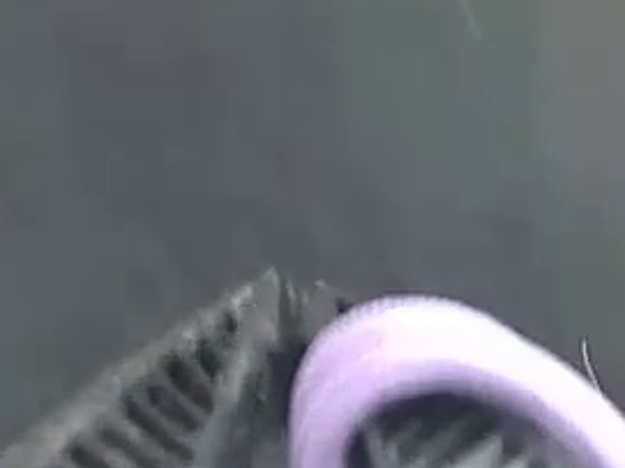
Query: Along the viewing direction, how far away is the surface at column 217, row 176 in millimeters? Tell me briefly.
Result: Looks like 434 mm.
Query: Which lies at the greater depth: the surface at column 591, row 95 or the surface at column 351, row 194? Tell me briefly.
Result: My answer is the surface at column 591, row 95.
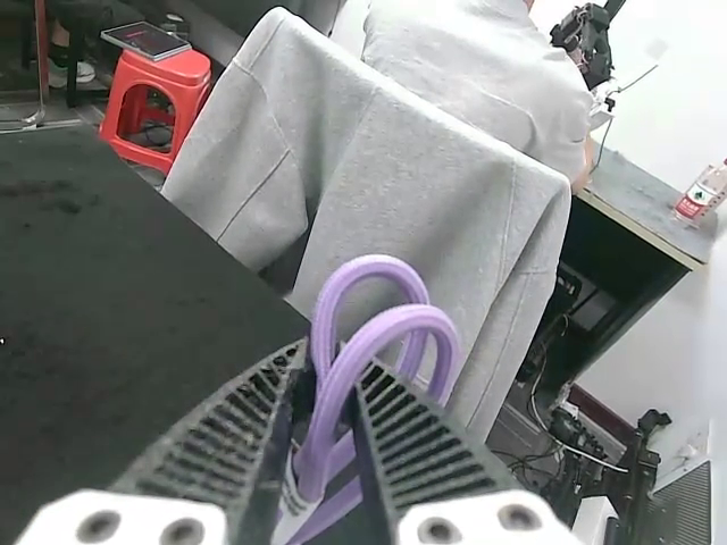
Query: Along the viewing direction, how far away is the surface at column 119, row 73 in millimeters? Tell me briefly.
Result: Looks like 1625 mm.
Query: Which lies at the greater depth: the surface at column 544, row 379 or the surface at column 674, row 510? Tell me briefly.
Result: My answer is the surface at column 544, row 379.
